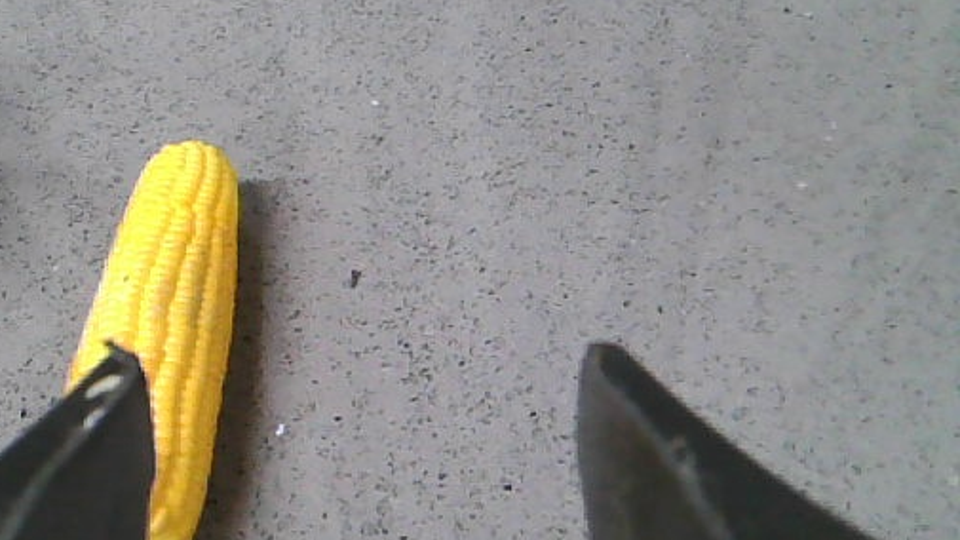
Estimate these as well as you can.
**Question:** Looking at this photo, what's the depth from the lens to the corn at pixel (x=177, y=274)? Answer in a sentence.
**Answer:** The corn at pixel (x=177, y=274) has a depth from the camera of 313 millimeters.

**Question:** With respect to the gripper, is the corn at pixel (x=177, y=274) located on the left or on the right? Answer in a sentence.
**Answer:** With respect to the fingers, the corn at pixel (x=177, y=274) is located on the left.

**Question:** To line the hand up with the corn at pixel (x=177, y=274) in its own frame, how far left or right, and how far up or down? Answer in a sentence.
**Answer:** To center the corn at pixel (x=177, y=274) on the tool axis, the gripper moves 59 millimeters to the left and 75 millimeters down.

